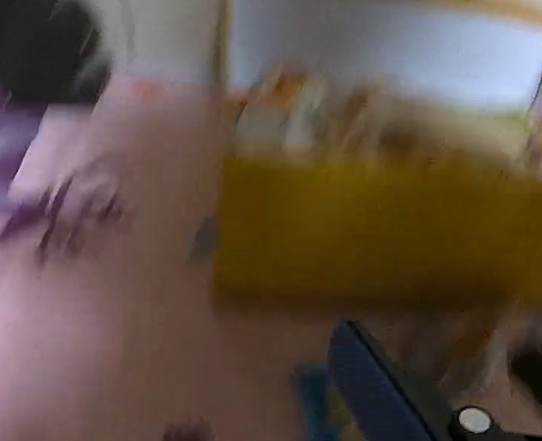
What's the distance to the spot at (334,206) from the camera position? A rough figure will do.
19 cm
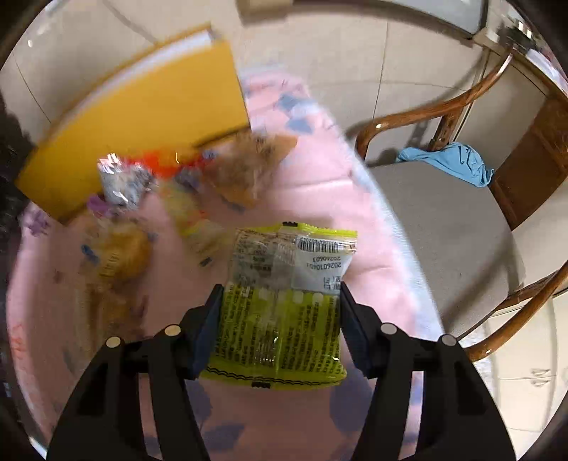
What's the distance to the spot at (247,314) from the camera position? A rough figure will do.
9 cm
